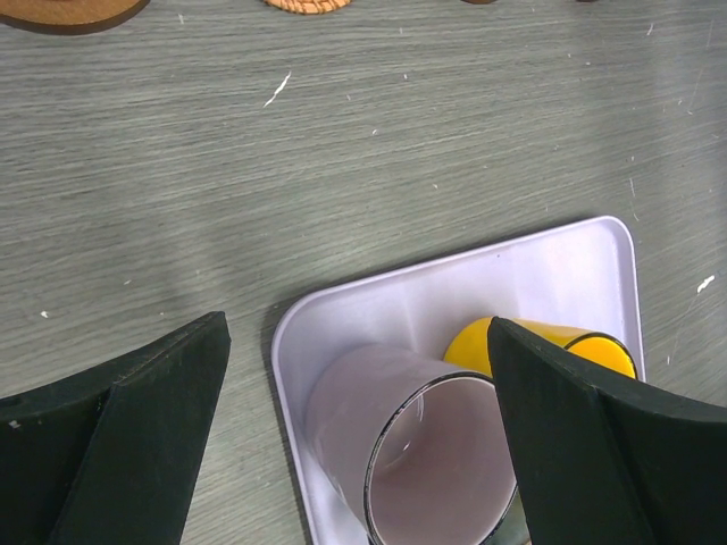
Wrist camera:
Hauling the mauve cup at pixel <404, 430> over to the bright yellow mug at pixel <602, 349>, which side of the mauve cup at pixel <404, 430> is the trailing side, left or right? left
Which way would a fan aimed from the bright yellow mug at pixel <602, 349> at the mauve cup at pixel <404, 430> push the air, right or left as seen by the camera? left
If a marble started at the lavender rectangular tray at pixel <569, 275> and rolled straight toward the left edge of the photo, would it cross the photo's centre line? yes
